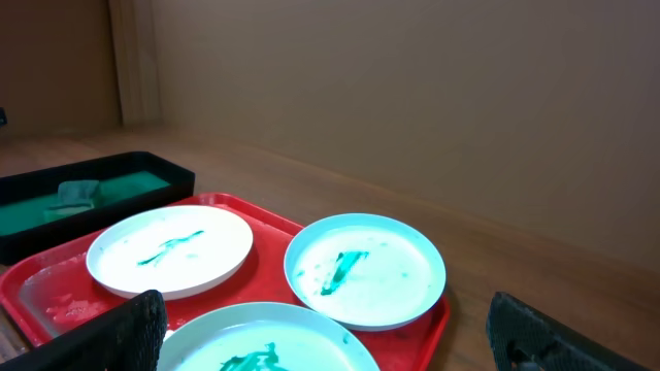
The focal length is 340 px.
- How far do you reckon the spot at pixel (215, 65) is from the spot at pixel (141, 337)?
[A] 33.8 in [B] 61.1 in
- [A]
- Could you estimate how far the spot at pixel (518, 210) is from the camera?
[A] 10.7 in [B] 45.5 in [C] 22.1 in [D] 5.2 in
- [C]
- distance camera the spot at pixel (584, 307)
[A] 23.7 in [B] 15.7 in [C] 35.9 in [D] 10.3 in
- [B]
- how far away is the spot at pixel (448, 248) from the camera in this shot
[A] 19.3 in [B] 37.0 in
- [A]
